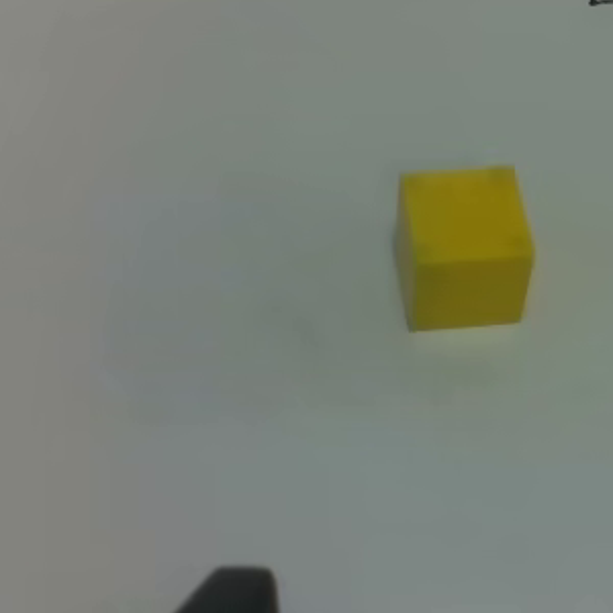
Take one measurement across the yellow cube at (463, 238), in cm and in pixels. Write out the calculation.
True size: about 5.2 cm
Opposite edges: (458, 171), (470, 328)
Size in pixels = sqrt((470 - 458)^2 + (328 - 171)^2) = 157 px
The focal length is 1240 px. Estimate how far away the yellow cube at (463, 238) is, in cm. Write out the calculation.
Distance from the camera = focal length * true size / size in pixels = 1240 * 5.2 / 157 = 41.1 cm
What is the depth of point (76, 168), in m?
0.44
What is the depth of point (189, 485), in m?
0.37
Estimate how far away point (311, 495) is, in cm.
37.2
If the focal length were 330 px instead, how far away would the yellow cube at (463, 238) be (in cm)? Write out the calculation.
Distance from the camera = focal length * true size / size in pixels = 330 * 5.2 / 157 = 10.9 cm
